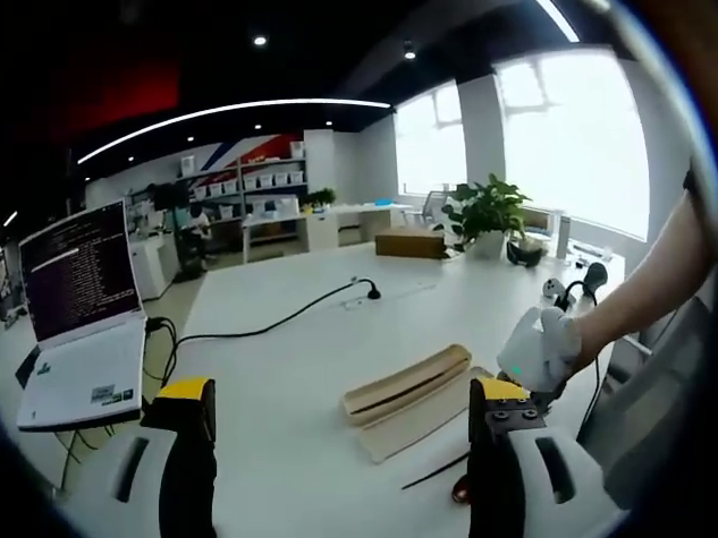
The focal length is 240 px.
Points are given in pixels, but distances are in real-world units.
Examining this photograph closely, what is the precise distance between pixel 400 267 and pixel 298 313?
460 millimetres

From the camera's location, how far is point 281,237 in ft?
16.737

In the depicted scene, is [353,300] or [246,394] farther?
[353,300]

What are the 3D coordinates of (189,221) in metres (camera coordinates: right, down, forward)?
(-3.025, -0.870, 3.480)

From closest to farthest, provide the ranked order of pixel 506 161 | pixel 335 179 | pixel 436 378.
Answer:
pixel 436 378 < pixel 506 161 < pixel 335 179

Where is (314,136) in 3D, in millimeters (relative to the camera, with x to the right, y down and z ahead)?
(-1119, -3418, 5445)

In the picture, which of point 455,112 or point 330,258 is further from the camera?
point 455,112

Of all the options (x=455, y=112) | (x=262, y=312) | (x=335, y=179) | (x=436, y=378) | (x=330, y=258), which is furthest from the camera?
(x=335, y=179)

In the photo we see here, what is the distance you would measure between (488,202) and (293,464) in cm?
109.9

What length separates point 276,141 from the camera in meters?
5.288

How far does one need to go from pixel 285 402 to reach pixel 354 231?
5.052 m

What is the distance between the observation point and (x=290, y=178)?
5.347 meters

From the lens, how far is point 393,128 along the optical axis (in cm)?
454.3

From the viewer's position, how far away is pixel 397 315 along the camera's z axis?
0.572m

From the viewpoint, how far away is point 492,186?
0.925m

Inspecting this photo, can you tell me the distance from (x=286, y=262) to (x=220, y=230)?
497.6cm

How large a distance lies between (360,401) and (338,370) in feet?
0.288

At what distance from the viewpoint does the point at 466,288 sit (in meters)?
0.690

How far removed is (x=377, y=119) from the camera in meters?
4.970

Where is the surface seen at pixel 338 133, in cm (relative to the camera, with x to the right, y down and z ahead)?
(-53.9, -371.7, 580.4)

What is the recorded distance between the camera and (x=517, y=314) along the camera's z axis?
517mm

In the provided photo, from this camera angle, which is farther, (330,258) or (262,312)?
(330,258)

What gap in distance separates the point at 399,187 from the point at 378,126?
1768 mm
